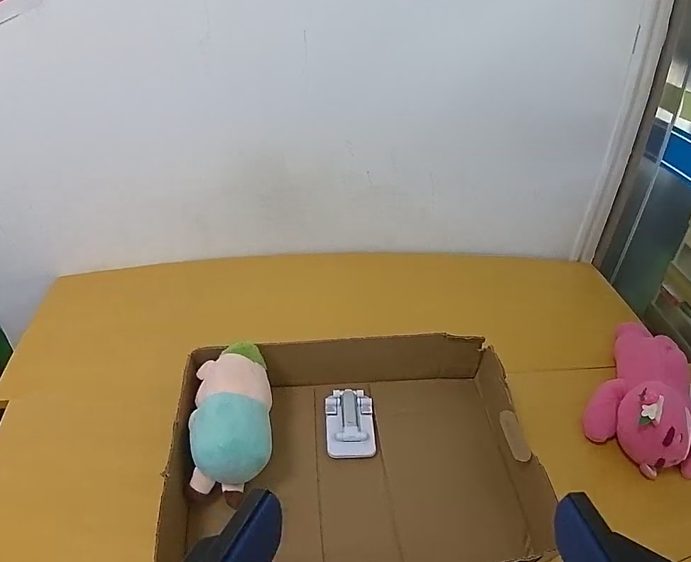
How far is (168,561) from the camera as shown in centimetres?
35.6

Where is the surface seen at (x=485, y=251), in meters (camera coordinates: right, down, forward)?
(0.329, -0.076, 1.001)

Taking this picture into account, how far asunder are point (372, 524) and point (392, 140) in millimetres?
683

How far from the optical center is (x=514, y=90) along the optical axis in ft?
2.537

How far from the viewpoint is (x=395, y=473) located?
0.509 metres

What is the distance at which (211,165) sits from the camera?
0.825 m

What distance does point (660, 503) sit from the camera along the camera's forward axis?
0.445m

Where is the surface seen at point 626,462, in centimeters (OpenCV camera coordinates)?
(42.1, 26.1, 51.2)

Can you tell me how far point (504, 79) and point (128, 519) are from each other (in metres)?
0.960

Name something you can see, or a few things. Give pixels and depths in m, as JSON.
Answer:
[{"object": "open cardboard box", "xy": [523, 455], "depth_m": 0.458}, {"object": "pink plush bear", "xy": [648, 409], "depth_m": 0.474}, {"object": "yellow table", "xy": [272, 295], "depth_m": 0.835}, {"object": "pale blue phone stand", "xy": [350, 423], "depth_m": 0.564}, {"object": "teal-and-pink plush", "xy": [229, 423], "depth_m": 0.460}]

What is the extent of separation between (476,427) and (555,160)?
632 mm

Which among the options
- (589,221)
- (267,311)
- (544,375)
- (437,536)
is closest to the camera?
(437,536)

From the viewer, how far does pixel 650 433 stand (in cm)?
46.4

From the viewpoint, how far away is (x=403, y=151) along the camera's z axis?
84.5 cm

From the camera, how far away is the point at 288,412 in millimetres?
594

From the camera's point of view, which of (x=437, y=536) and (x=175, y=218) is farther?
(x=175, y=218)

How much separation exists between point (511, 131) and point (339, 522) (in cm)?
78.9
